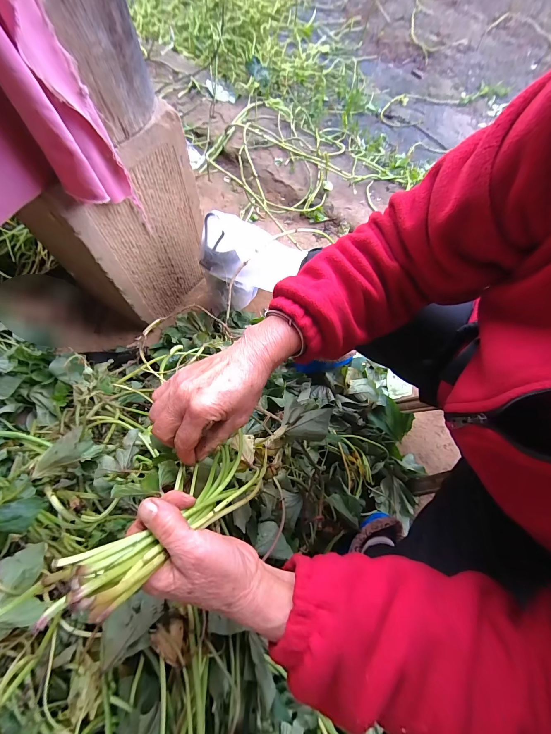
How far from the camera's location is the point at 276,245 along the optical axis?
1.962 feet

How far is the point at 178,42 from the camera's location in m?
1.544

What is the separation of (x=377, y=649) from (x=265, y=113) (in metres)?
1.358

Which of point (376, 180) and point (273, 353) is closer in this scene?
point (273, 353)

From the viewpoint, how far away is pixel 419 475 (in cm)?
66.1

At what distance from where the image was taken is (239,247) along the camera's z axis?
56.1 centimetres

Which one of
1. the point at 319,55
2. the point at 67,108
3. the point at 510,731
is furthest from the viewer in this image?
the point at 319,55

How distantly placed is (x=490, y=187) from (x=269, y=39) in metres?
2.201

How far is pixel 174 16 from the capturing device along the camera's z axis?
162.5 cm

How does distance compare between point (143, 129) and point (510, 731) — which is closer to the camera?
point (510, 731)

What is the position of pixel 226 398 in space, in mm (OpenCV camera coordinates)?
(-40, 26, 239)

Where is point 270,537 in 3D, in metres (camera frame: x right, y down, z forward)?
(-0.008, 0.267, 0.458)

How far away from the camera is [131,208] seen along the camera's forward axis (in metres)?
0.502

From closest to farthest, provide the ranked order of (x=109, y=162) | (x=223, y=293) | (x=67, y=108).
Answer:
(x=67, y=108), (x=109, y=162), (x=223, y=293)

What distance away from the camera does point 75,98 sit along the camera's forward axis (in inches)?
13.24

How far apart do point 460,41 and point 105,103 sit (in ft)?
8.164

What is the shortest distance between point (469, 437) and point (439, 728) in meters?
0.177

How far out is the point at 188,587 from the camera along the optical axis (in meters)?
0.193

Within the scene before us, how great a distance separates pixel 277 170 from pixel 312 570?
1.092 m

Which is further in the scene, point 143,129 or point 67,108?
point 143,129

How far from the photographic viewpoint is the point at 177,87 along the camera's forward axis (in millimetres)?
1026

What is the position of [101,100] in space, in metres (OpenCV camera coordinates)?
(-0.224, -0.345, 0.379)

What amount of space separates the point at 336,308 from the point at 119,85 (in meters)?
0.432
